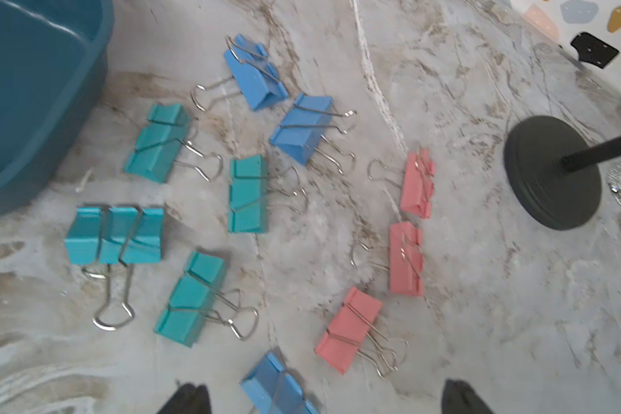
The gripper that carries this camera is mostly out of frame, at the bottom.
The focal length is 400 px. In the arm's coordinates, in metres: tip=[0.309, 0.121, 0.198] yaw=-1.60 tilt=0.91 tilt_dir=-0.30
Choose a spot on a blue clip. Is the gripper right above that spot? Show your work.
Blue clip: pixel (281, 410)
Where the gripper would land: (235, 372)
Offset right in the image ~ 0.028 m
Offset up in the image ~ -0.019 m
Image right, in the arm's axes = (cos(yaw), sin(yaw)) = (cos(-1.60), sin(-1.60)) = (-0.029, -1.000)
Image up, in the arm's axes = (-sin(yaw), cos(yaw)) = (1.000, -0.029)
Move = offset right * image right + offset up * image up = 0.028 * (-0.029, -1.000) + (-0.019) * (1.000, -0.029) = (-0.020, -0.027) m
Target = tip + move = (0.309, 0.121) + (-0.020, -0.027) = (0.289, 0.094) m
Distance to move = sqrt((-0.020)**2 + (-0.027)**2) = 0.034 m
Lined up (within 0.02 m)? 0.034 >= 0.02, so no
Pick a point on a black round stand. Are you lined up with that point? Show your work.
Black round stand: pixel (554, 172)
Where the gripper would land: (235, 372)
Offset right in the image ~ 0.285 m
Offset up in the image ~ 0.163 m
Image right, in the arm's axes = (cos(yaw), sin(yaw)) = (cos(-1.60), sin(-1.60)) = (-0.029, -1.000)
Image up, in the arm's axes = (-sin(yaw), cos(yaw)) = (1.000, -0.029)
Move = offset right * image right + offset up * image up = 0.285 * (-0.029, -1.000) + 0.163 * (1.000, -0.029) = (0.155, -0.290) m
Target = tip + move = (0.309, 0.121) + (0.155, -0.290) = (0.464, -0.169) m
Distance to move = sqrt(0.155**2 + (-0.290)**2) = 0.329 m
Lined up (within 0.02 m)? 0.329 >= 0.02, so no
